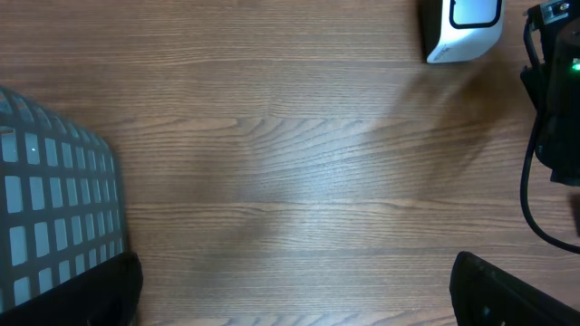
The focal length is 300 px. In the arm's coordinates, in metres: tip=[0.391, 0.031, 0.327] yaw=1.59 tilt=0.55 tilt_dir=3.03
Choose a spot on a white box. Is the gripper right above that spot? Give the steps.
White box: at (462, 33)
Going straight down, the gripper lands at: (273, 208)
Error right in the image ≈ 0.253 m
Error up in the image ≈ 0.242 m
Image right, in the arm's axes = (cos(yaw), sin(yaw)) = (cos(1.59), sin(1.59)) = (-0.019, 1.000)
Image up, in the arm's axes = (-sin(yaw), cos(yaw)) = (-1.000, -0.019)
Move = error right × image right + error up × image up = 0.253 × (-0.019, 1.000) + 0.242 × (-1.000, -0.019) = (-0.247, 0.248) m
Target = tip + move = (0.391, 0.031) + (-0.247, 0.248) = (0.144, 0.279) m
Length of the move = √((-0.247)² + 0.248²) = 0.350 m
Lined up (within 0.02 m)? 0.350 ≥ 0.02, so no
